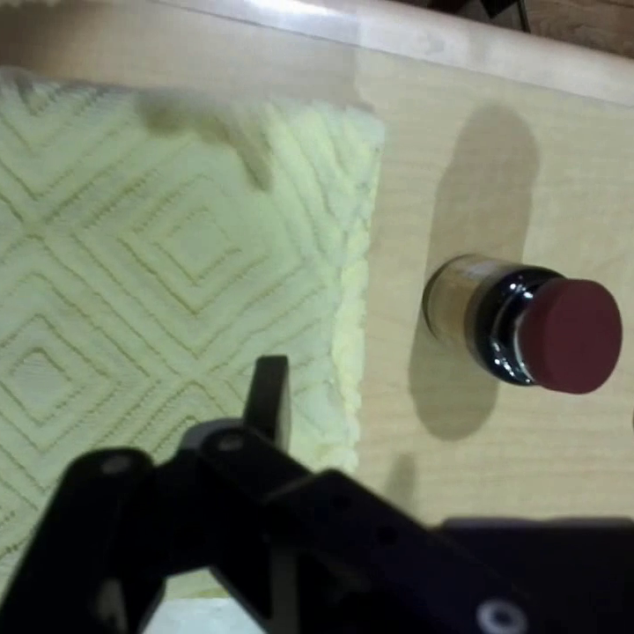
* **the dark red-brown lid aperture needed:** 3.6 cm
* **the bottle width:** 4.3 cm
